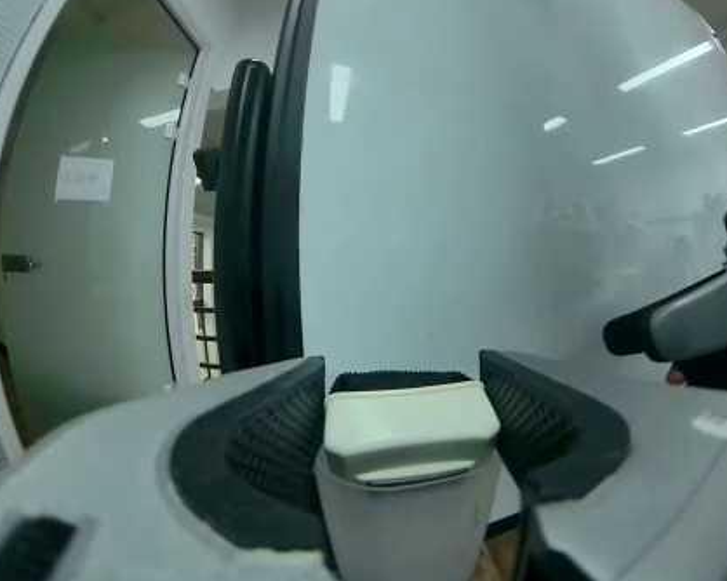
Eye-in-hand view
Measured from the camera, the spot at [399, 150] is 12.3 centimetres away.
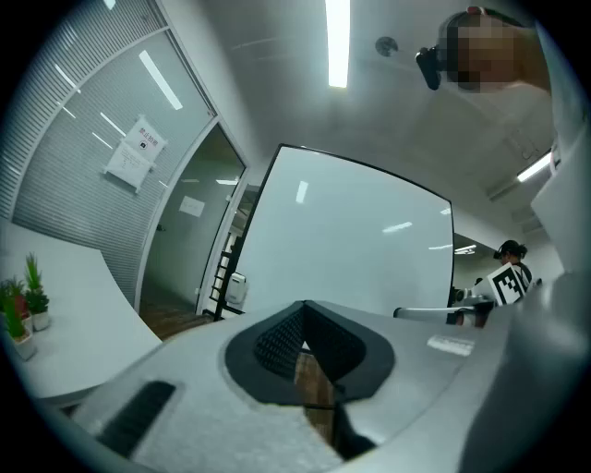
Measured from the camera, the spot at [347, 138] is 187.5 centimetres away.
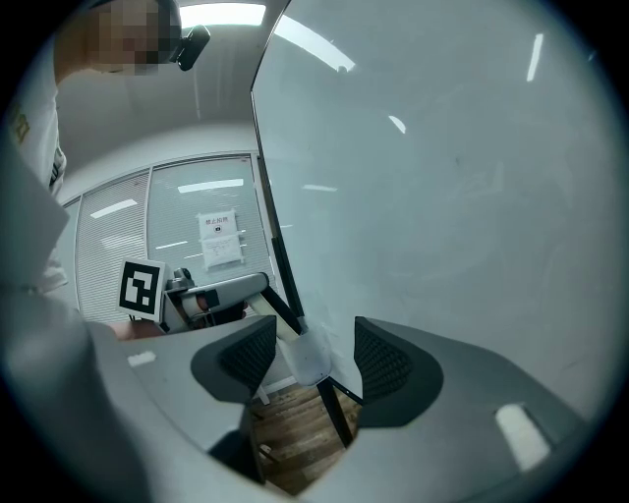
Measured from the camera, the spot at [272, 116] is 23.9 centimetres away.
